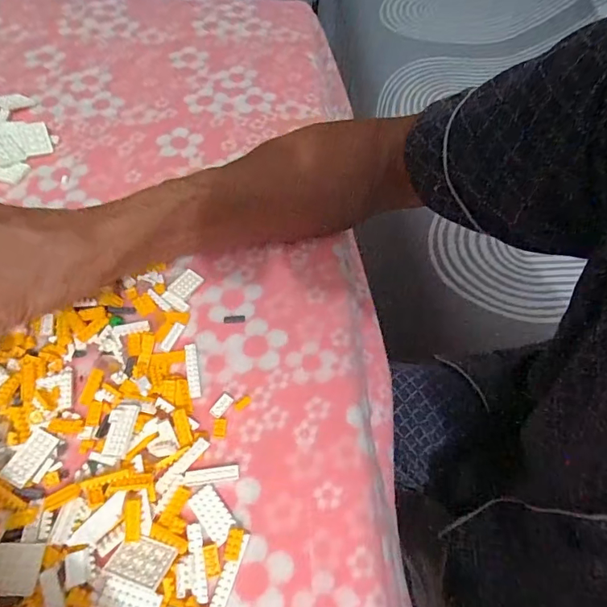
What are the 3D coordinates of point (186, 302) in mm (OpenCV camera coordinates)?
(-88, -1, 340)

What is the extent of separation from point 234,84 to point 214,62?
45 mm

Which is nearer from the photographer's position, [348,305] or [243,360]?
[243,360]

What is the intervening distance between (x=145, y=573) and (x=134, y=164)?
0.334 meters

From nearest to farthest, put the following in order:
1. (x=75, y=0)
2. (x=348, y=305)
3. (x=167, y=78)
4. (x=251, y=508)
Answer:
(x=251, y=508) → (x=348, y=305) → (x=167, y=78) → (x=75, y=0)

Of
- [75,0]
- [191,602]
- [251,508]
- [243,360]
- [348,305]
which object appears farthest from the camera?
[75,0]

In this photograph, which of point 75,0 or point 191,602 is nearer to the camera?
point 191,602

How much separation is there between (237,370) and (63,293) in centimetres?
12.4

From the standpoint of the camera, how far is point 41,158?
411 millimetres

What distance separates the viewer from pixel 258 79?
493 millimetres

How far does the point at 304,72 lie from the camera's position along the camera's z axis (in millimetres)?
508

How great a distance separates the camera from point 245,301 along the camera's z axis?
34.6cm

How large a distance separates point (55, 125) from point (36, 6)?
0.228 meters

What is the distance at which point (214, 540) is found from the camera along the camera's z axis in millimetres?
256

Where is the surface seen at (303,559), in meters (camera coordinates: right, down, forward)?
(0.000, 0.145, 0.255)

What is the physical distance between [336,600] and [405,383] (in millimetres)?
278

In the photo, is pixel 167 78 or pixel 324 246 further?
pixel 167 78

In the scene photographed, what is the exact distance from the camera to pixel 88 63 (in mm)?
492

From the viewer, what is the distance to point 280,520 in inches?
10.47

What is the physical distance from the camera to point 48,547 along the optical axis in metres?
0.245

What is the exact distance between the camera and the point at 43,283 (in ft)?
0.746

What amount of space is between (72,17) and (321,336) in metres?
0.508

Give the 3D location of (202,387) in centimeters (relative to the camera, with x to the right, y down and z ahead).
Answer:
(-6.9, 5.8, 30.7)
